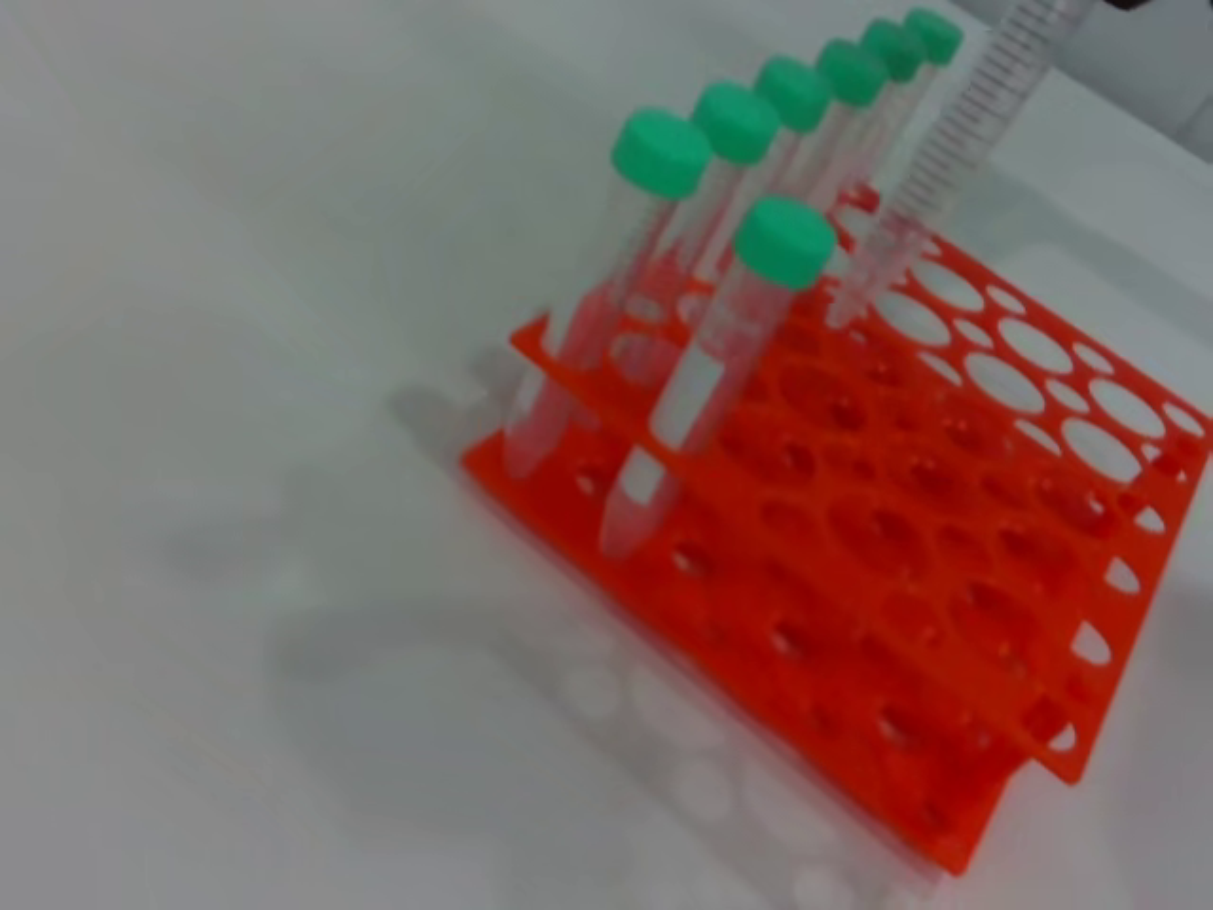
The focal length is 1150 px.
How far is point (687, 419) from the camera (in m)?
0.271
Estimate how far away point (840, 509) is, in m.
0.303
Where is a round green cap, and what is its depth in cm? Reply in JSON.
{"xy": [664, 152], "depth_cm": 24.5}
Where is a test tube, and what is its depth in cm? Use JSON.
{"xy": [785, 241], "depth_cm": 23.6}
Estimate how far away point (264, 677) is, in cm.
25.5
